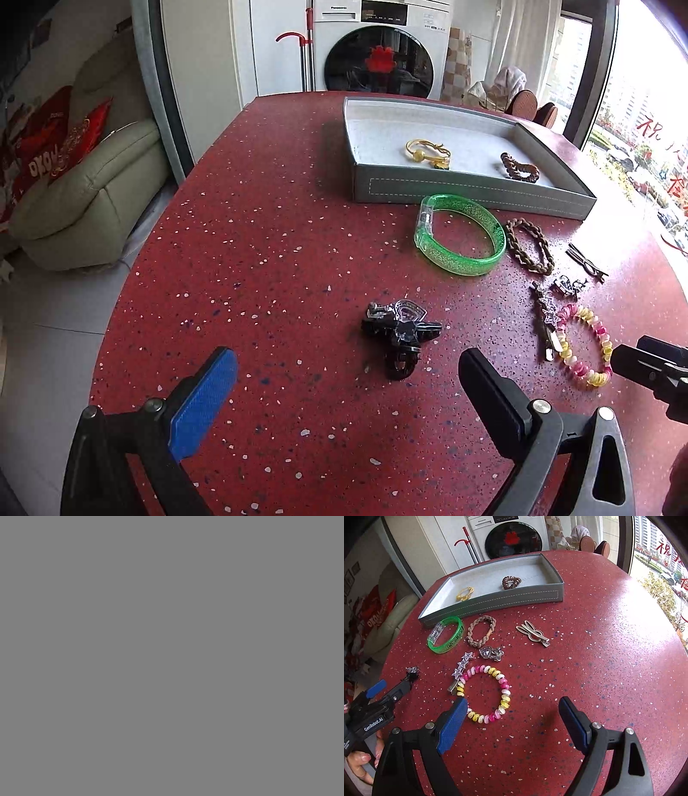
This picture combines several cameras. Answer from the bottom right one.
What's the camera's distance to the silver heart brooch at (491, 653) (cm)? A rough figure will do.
Roughly 17 centimetres from the viewpoint.
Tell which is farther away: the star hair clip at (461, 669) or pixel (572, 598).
Pixel (572, 598) is further.
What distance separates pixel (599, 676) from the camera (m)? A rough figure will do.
That's 0.13 metres.
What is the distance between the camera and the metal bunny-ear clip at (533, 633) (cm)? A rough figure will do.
The metal bunny-ear clip at (533, 633) sits about 17 centimetres away.
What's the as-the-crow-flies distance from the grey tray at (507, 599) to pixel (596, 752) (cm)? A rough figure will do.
Straight line: 22 centimetres.
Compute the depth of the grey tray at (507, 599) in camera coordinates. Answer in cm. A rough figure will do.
Its depth is about 19 centimetres.
